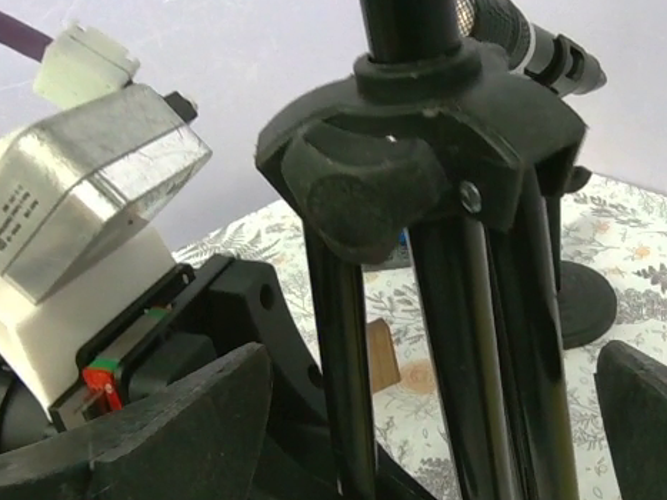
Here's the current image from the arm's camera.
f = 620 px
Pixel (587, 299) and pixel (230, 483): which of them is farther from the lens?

pixel (587, 299)

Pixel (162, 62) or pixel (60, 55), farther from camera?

pixel (162, 62)

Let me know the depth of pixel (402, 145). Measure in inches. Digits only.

4.7

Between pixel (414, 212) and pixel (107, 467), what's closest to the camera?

pixel (107, 467)

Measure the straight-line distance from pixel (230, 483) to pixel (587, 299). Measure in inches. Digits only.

17.9

